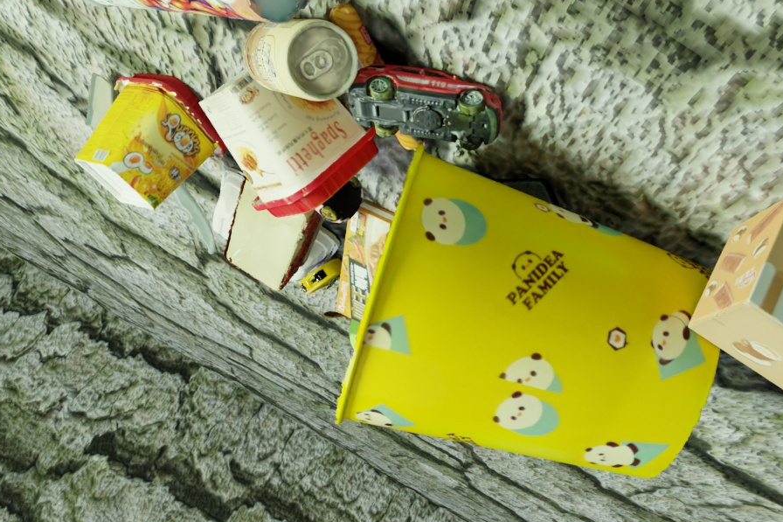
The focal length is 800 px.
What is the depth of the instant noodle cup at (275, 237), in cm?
107.0
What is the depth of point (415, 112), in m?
0.603
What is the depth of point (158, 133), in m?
0.845
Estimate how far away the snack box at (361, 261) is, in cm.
92.7
